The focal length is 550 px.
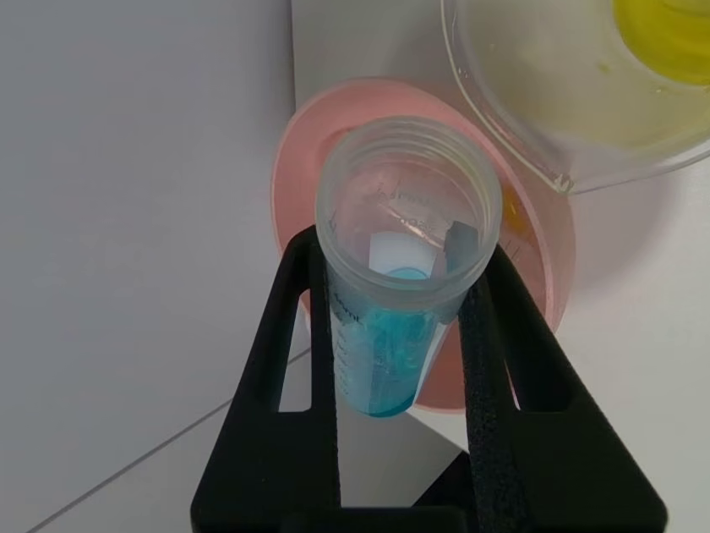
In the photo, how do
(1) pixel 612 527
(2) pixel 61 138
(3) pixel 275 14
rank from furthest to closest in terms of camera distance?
(3) pixel 275 14 → (2) pixel 61 138 → (1) pixel 612 527

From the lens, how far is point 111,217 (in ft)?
0.915

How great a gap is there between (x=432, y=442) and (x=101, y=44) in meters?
0.673

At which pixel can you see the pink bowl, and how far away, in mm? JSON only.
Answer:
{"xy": [300, 158], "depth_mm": 262}

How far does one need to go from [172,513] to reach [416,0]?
1.232 ft

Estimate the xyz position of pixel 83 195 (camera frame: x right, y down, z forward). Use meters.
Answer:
(-0.133, -0.035, 0.264)

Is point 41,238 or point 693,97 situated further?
point 41,238

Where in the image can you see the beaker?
[552, 98]

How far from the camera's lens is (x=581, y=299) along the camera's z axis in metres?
0.265

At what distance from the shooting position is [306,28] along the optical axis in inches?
12.46

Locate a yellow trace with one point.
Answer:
[513, 216]

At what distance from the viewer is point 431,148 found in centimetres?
11.1

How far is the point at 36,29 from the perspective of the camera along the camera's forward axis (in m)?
0.224

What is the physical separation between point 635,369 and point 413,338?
0.615 feet

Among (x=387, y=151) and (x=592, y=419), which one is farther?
(x=387, y=151)

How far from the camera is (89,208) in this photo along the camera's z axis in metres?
0.269

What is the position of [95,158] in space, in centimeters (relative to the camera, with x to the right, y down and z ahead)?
(-12.6, -5.3, 26.2)

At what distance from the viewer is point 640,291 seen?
0.243 meters

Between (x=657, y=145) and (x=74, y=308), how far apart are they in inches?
11.13

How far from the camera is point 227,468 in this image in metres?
0.072
